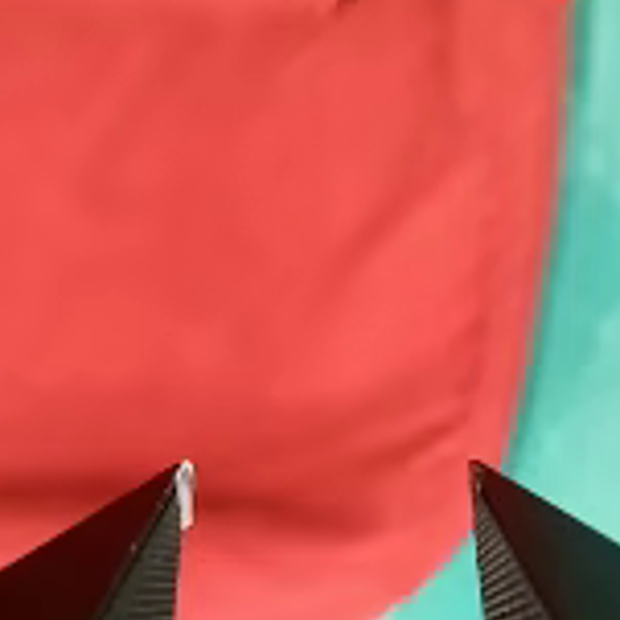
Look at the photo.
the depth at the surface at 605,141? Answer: approximately 23.4cm
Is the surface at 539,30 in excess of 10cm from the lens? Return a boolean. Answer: true
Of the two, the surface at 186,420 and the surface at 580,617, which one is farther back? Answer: the surface at 186,420
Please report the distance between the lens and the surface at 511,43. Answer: approximately 22.9cm
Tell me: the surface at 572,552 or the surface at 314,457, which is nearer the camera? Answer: the surface at 572,552
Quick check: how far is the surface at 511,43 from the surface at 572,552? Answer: approximately 13.8cm
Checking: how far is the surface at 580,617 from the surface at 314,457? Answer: approximately 14.0cm
